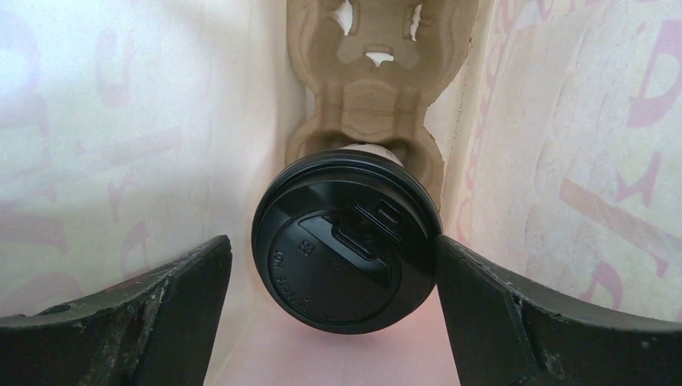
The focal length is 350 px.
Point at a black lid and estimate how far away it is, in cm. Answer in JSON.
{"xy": [347, 220], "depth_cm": 13.6}
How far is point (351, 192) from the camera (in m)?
0.132
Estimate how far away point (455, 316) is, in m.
0.120
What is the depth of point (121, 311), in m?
0.073
